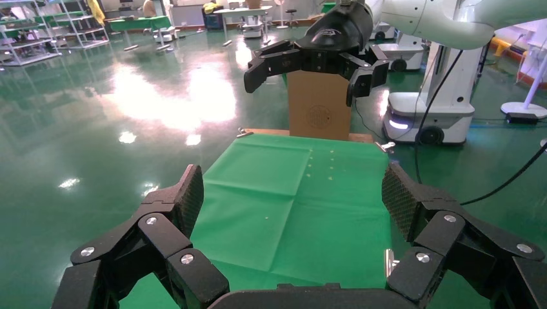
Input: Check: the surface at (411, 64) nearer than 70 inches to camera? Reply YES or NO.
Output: NO
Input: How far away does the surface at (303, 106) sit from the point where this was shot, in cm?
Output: approximately 192.7 centimeters
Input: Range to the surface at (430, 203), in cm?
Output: approximately 11.6 centimeters
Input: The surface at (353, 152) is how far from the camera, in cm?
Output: approximately 99.6 centimeters
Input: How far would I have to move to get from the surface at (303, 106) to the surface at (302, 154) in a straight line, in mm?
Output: approximately 1008 millimeters
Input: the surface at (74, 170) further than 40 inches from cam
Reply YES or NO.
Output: YES
